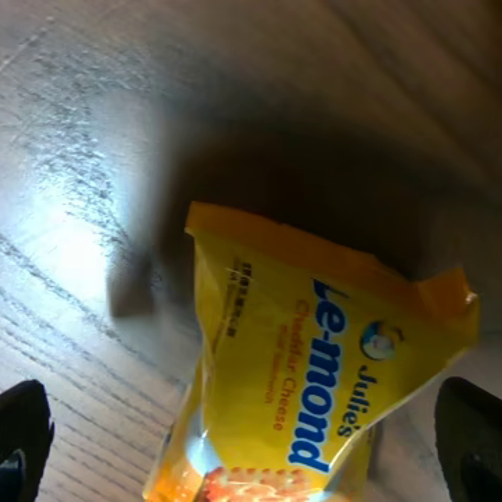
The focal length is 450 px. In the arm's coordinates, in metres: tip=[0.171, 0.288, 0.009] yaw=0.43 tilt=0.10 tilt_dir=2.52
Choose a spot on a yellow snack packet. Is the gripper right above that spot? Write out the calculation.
Yellow snack packet: at (331, 335)
Spot straight below the gripper: (234, 415)
Error right in the picture ~ 0.019 m
Error up in the picture ~ 0.022 m
Picture right, in the arm's axes = (cos(yaw), sin(yaw)) = (cos(0.43), sin(0.43)) = (0.909, 0.417)
Picture up, in the arm's axes = (-sin(yaw), cos(yaw)) = (-0.417, 0.909)
Move = error right * picture right + error up * picture up = 0.019 * (0.909, 0.417) + 0.022 * (-0.417, 0.909) = (0.008, 0.028) m
Target = tip + move = (0.171, 0.288) + (0.008, 0.028) = (0.179, 0.316) m
Distance to move = sqrt(0.008**2 + 0.028**2) = 0.029 m
Lined up (within 0.02 m)? 0.029 >= 0.02, so no
